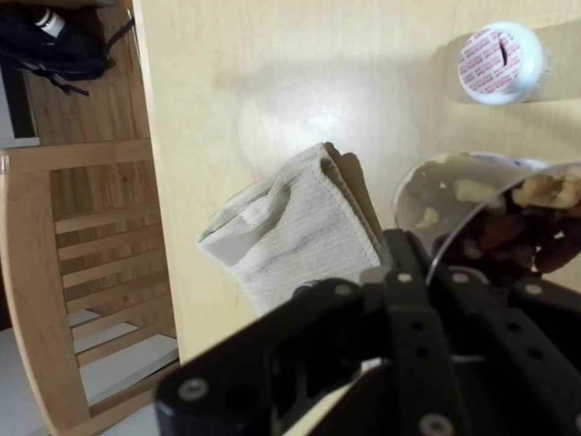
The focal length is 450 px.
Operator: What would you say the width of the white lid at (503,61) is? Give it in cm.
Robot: 5.2 cm
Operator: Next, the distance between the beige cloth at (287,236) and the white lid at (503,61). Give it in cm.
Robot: 27.2 cm
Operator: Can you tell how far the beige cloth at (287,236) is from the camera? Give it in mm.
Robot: 462 mm
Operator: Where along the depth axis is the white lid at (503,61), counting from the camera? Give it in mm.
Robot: 261 mm
